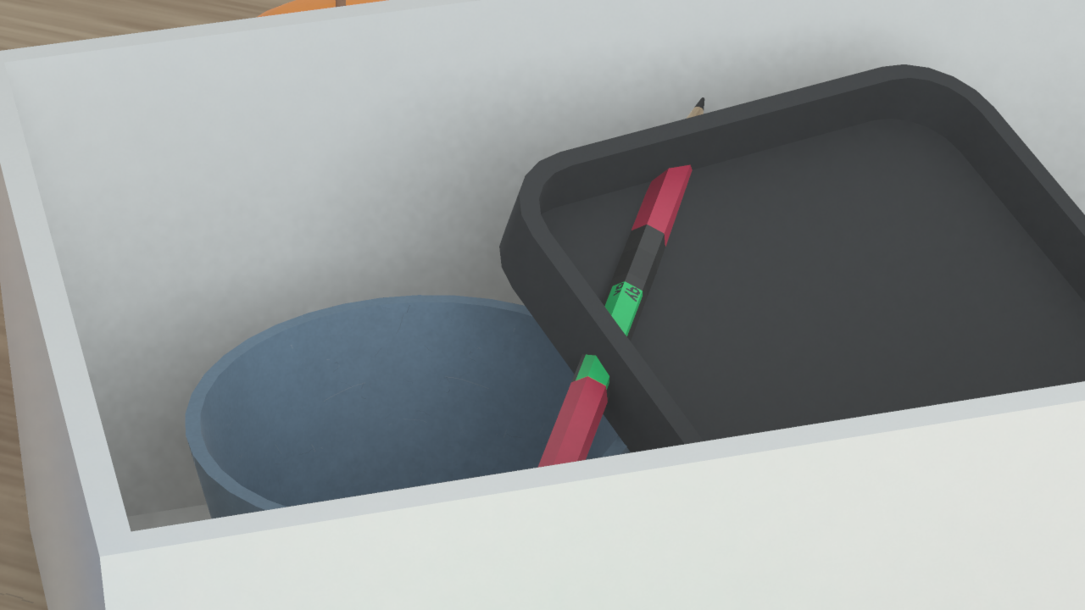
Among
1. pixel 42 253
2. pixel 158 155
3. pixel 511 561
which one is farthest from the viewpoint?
pixel 158 155

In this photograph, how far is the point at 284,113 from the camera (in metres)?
0.770

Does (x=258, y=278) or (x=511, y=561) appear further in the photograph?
(x=258, y=278)

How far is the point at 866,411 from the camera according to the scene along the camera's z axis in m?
0.704

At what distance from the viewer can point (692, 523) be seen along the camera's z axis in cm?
60.8

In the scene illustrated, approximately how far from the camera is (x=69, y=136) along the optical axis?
0.760m

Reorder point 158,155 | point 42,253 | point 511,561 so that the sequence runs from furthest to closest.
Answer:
point 158,155 > point 42,253 > point 511,561

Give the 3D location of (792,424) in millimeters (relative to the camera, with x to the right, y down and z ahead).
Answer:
(49, 24, 696)

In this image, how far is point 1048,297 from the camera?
0.740m

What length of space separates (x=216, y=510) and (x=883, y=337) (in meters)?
0.140

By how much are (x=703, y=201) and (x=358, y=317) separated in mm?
75

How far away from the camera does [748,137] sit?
2.428 ft

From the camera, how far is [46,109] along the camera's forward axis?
0.756 m

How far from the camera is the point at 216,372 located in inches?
28.08

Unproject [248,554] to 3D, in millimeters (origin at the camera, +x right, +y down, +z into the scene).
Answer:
(-49, 41, 590)

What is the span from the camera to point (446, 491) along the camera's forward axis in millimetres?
597

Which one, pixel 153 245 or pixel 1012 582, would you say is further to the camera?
pixel 153 245

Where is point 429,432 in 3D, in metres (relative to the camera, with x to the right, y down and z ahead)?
(-0.024, 0.027, 0.745)

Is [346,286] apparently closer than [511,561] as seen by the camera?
No

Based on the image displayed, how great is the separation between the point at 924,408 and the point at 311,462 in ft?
0.553

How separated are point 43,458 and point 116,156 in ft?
0.277

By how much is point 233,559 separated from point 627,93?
0.752 feet

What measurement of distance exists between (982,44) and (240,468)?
20.4 cm
